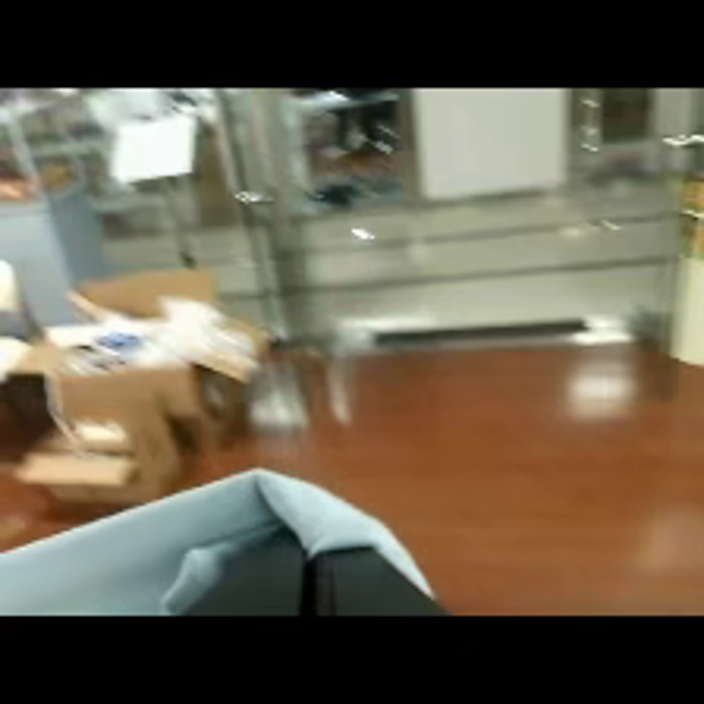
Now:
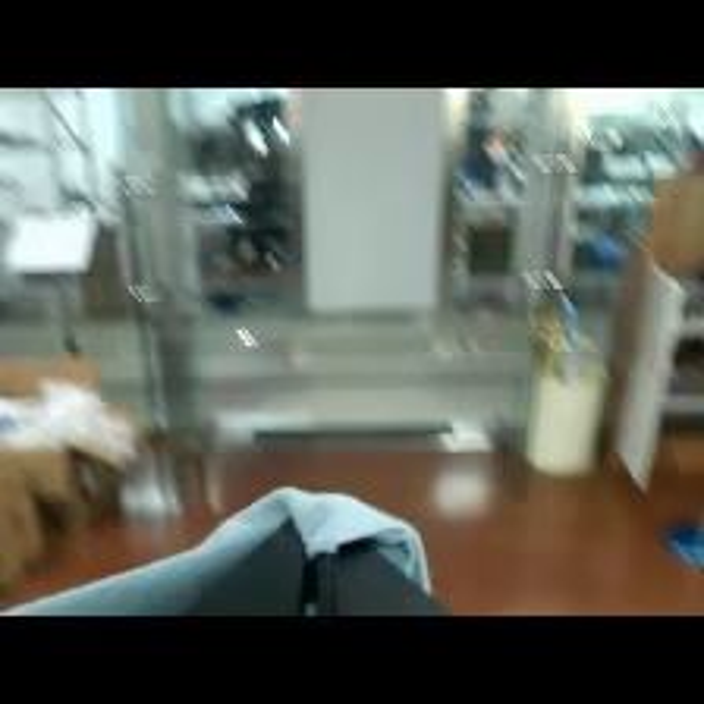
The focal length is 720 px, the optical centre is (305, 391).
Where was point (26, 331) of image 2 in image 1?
[144, 245]
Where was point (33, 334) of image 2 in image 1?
[150, 248]
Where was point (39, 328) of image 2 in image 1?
[156, 241]
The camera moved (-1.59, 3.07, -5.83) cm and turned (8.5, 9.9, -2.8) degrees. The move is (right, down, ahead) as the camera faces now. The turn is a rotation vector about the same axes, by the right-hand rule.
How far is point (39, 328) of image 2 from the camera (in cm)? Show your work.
In image 1: (156, 241)
Lens distortion: small
With the camera's turn undone = (156, 241) rotated by (-8.5, -9.9, 2.8) degrees = (30, 335)
Shift in x = 30 - 39 = -9 px, too small to triangulate
Depth ~ 269.2 cm
